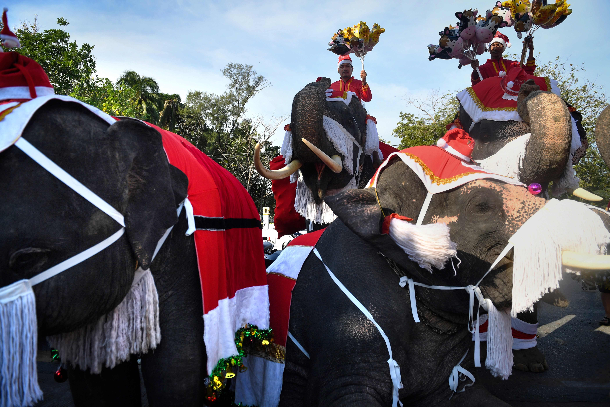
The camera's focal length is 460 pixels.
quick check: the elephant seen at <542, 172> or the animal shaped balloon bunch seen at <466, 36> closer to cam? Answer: The elephant is closer to the camera.
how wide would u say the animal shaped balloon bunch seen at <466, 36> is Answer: About 91.1 cm, judging by the image.
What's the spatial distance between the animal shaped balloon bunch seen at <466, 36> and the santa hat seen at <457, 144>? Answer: They're about 244.6 cm apart.
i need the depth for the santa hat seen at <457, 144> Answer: Somewhere near 299.3 cm.
